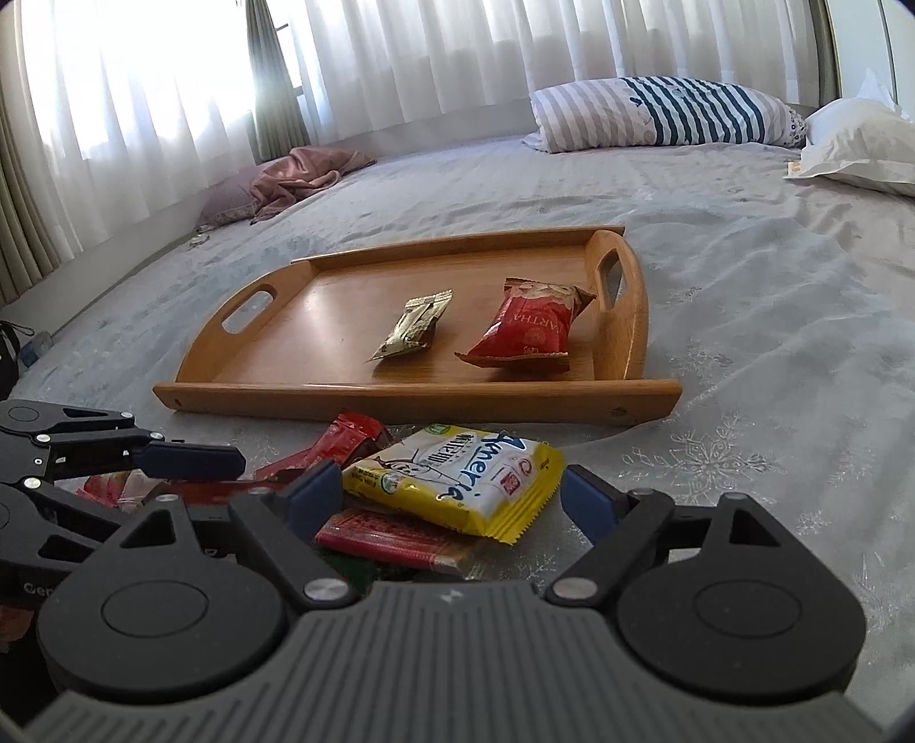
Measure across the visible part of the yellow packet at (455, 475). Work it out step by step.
Actual span ~ 7.7 cm
Edges: (371, 455), (549, 499)
Span in the image = sqrt((549 - 371)**2 + (499 - 455)**2) = 183 px
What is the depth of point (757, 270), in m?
0.291
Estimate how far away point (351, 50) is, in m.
1.383
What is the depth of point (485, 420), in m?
0.218
